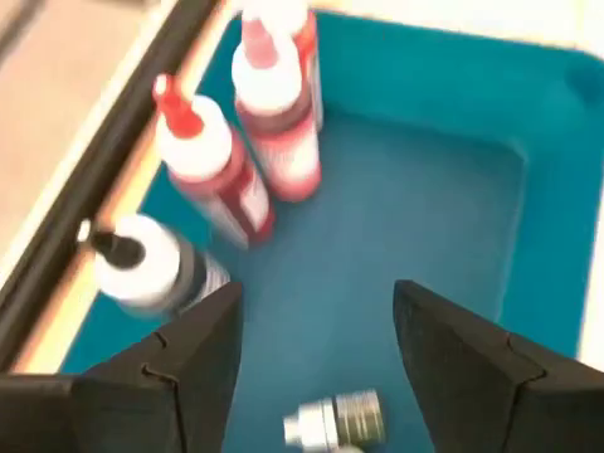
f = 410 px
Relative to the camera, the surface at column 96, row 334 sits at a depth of 18.0 cm.
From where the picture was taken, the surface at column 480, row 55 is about 19.9 cm away.
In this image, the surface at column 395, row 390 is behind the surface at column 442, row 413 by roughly 12.5 cm.
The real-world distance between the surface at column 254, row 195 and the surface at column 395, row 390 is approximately 12.1 cm.
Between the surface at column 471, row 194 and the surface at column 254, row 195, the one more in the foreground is the surface at column 254, row 195.
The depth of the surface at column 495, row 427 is 6.4 cm.
